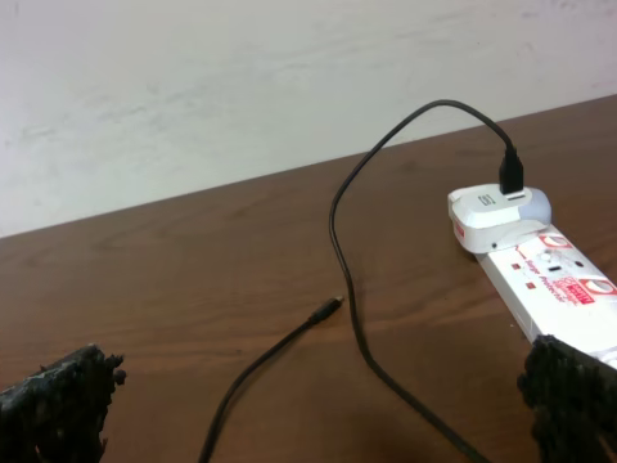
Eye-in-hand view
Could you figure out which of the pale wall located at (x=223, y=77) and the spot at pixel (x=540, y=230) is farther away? pale wall located at (x=223, y=77)
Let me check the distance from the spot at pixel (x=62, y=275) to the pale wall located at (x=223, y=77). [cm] 32.7
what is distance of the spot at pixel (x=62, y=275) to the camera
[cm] 52.0
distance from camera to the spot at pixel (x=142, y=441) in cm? 29.0
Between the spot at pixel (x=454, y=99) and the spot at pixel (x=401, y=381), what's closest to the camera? spot at pixel (x=401, y=381)
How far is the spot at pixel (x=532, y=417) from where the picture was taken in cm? 23.8
